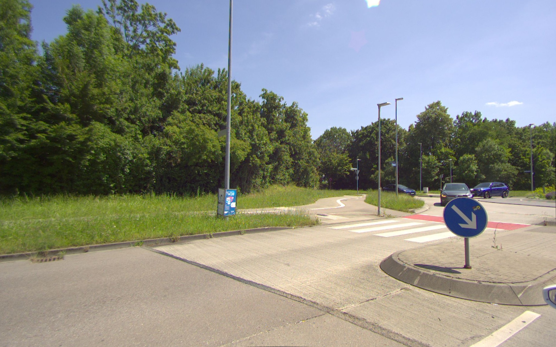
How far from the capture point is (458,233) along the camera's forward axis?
440 cm

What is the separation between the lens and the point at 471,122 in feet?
196

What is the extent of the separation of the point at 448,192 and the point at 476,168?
42.3m

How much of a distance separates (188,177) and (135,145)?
11.9 feet

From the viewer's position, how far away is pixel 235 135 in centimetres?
2173

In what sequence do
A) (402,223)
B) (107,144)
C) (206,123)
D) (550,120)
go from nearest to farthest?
(402,223) → (107,144) → (206,123) → (550,120)

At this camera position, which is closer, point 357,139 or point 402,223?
point 402,223

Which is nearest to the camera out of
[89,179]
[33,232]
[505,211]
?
[33,232]

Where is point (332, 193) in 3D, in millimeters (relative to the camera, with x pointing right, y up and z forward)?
(5779, -1867, 31837)

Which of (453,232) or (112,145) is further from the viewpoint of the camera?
(112,145)

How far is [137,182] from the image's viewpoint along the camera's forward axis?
1754cm

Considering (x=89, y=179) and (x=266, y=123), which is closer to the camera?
(x=89, y=179)

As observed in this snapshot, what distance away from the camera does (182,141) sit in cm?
1851

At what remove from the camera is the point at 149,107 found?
19.2m

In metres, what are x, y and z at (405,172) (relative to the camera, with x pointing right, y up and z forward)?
(27.10, 0.72, 61.72)

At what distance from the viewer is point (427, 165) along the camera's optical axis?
54381mm

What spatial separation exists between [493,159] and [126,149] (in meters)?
60.9

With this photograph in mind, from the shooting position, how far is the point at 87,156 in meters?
14.4

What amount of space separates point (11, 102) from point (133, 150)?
217 inches

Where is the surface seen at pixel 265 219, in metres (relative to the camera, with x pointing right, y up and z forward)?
(-0.52, -1.48, 9.91)

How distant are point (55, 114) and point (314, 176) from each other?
26246mm

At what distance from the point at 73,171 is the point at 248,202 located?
371 inches

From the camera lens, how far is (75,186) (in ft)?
50.2
